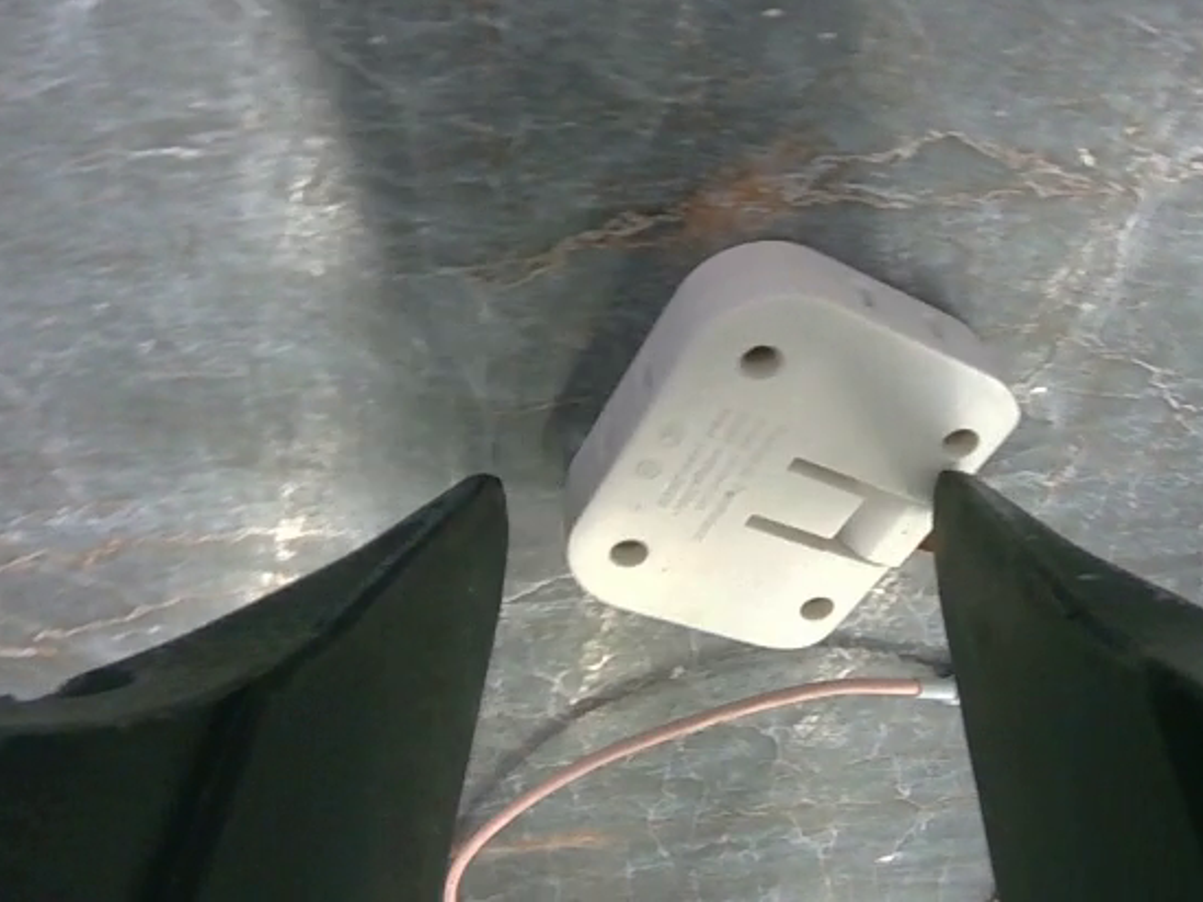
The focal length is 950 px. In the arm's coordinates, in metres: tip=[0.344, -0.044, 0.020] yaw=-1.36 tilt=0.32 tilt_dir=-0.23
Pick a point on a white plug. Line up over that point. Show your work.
White plug: at (781, 430)
Where the gripper would land: (717, 497)
Gap right in the image ~ 0.008 m
Gap up in the image ~ 0.016 m
Image right, in the arm's axes = (cos(yaw), sin(yaw)) = (cos(-1.36), sin(-1.36)) = (0.209, -0.978)
Image up, in the arm's axes = (-sin(yaw), cos(yaw)) = (0.978, 0.209)
Move = gap right * image right + gap up * image up = 0.008 * (0.209, -0.978) + 0.016 * (0.978, 0.209) = (0.017, -0.004) m
New position = tip + move = (0.344, -0.044) + (0.017, -0.004) = (0.361, -0.048) m
Length of the move = sqrt(0.017**2 + (-0.004)**2) = 0.017 m
Already lined up (within 0.02 m)? 0.017 < 0.02, so yes
